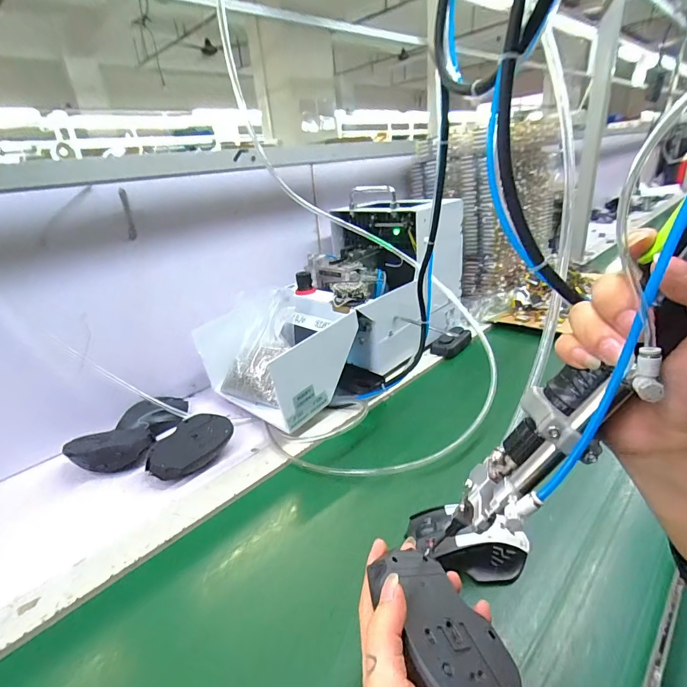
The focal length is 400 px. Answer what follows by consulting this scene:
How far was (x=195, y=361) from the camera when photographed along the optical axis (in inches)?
29.26

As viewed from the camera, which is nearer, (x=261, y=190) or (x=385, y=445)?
(x=385, y=445)

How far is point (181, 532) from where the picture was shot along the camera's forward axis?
45.6 cm

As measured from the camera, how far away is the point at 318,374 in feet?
1.977

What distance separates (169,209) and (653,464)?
2.230 ft

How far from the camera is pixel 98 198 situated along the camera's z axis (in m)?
0.568

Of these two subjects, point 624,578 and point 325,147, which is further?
point 325,147

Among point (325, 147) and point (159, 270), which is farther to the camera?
point (325, 147)

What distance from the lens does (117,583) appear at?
15.91 inches

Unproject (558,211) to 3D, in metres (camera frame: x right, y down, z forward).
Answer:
(0.736, -0.453, 1.368)

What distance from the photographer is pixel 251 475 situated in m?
0.534

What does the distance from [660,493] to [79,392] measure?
707 millimetres

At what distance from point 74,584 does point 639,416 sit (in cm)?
51.8

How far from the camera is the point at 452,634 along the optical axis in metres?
0.247

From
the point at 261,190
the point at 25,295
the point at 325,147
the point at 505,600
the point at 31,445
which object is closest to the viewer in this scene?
the point at 505,600

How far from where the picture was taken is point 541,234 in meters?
1.076

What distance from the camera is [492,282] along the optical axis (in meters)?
0.950

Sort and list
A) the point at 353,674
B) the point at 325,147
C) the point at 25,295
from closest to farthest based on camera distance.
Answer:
1. the point at 353,674
2. the point at 25,295
3. the point at 325,147

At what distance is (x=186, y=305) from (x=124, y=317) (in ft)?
0.354

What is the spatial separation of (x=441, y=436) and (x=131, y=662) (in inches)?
17.84

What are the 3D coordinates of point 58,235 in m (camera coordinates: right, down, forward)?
(-0.385, -0.146, 0.542)

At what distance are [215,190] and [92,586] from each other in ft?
1.908

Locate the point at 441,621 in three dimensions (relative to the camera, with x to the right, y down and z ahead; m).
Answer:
(0.063, 0.177, 0.253)
